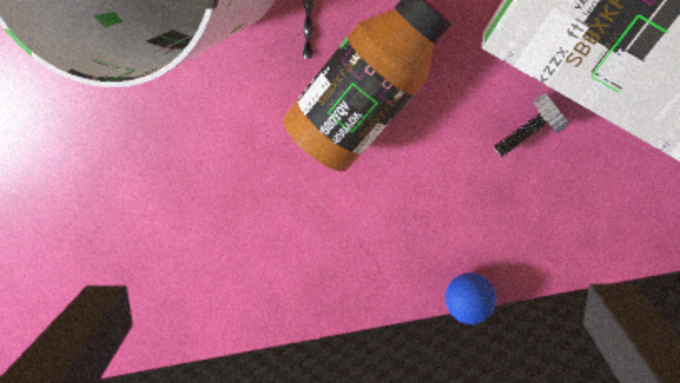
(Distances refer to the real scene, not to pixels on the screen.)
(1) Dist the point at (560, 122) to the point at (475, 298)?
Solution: 4.8 inches
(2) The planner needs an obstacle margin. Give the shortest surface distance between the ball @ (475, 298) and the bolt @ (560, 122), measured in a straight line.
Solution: 3.2 inches
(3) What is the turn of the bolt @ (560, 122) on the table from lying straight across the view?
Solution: 42 deg
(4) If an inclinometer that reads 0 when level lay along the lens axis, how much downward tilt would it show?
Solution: 67 deg
